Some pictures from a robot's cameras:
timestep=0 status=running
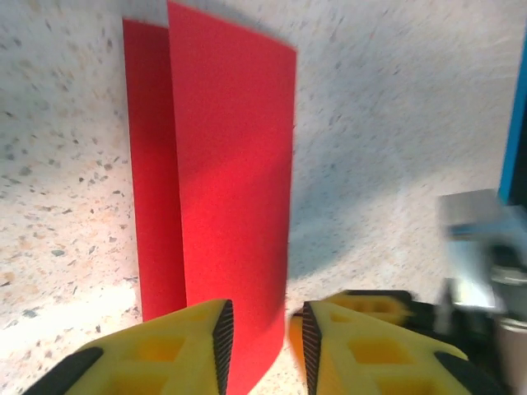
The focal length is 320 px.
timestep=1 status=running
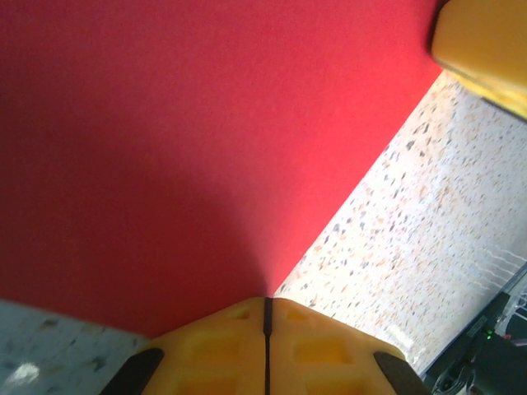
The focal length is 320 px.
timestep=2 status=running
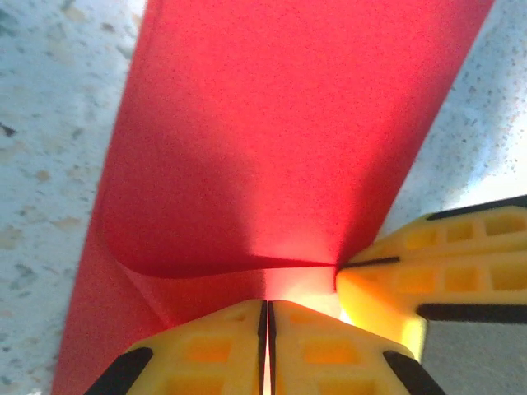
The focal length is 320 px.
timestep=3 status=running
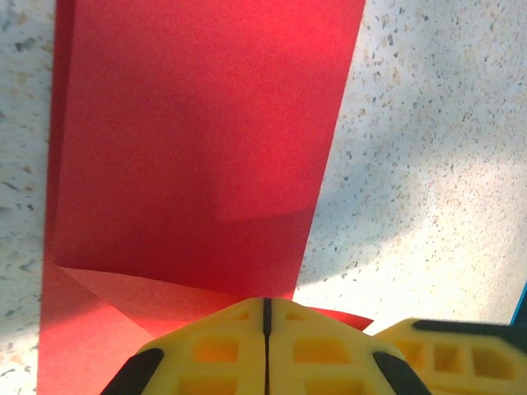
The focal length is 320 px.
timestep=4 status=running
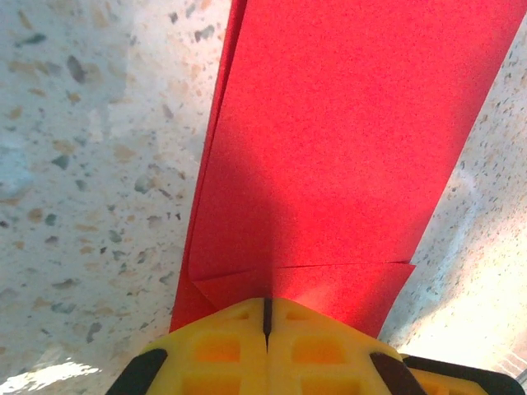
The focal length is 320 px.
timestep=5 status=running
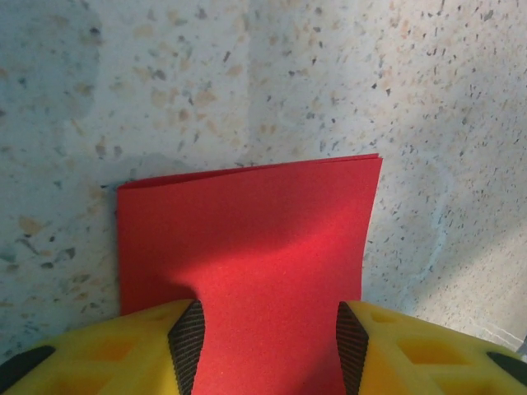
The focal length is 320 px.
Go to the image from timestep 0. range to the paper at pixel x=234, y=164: 17.1 cm
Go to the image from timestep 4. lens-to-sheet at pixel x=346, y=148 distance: 8.9 cm
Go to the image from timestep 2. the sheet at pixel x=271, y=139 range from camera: 7.8 cm
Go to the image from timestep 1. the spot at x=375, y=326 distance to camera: 16.3 cm
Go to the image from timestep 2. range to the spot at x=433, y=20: 9.3 cm
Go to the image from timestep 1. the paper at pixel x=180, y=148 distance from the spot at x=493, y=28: 8.2 cm
